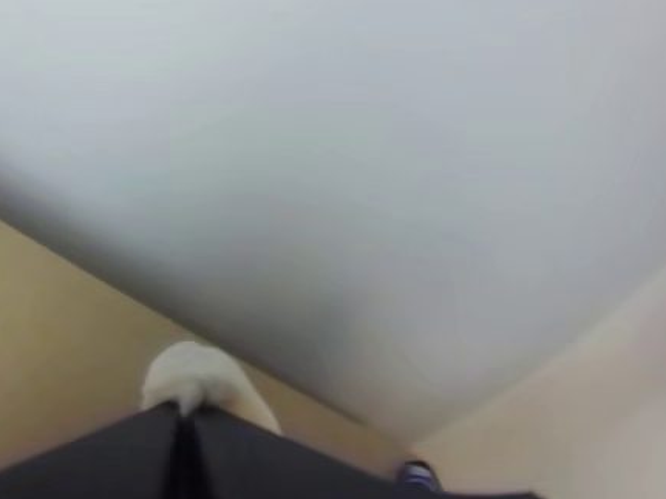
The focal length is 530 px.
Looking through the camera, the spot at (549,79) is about 66.6 centimeters away.
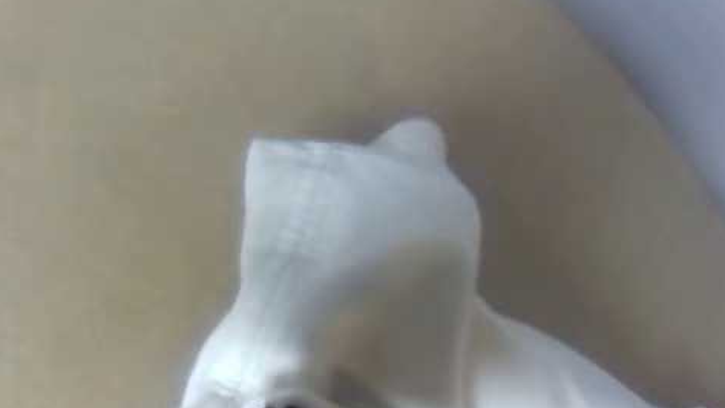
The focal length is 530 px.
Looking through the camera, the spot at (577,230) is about 23.9 centimeters away.
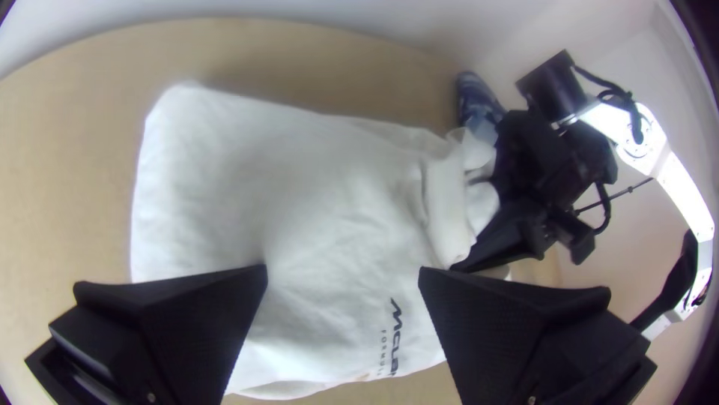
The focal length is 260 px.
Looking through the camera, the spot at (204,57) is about 19.2 centimeters away.
